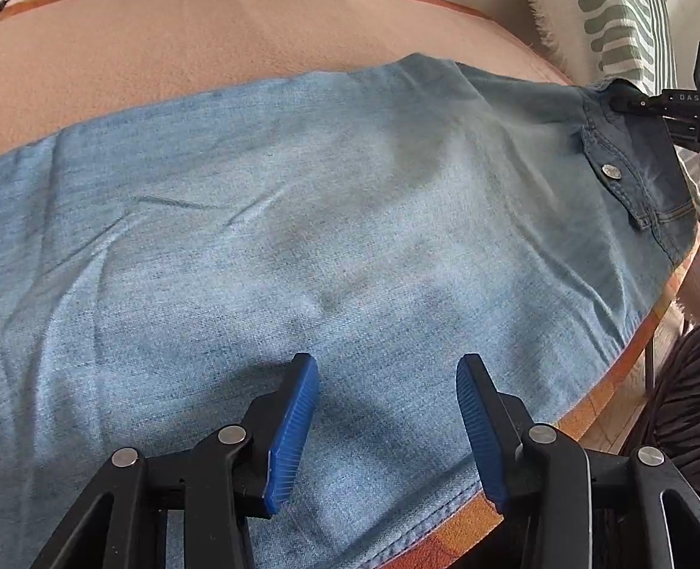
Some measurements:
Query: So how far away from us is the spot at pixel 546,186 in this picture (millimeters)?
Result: 215 mm
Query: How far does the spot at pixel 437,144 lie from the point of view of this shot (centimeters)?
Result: 20.5 cm
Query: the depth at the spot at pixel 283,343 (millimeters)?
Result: 130 mm
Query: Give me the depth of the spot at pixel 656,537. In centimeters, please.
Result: 3.8 cm
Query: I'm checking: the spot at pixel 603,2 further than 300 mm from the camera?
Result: yes
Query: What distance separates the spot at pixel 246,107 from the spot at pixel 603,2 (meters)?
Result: 0.637 m
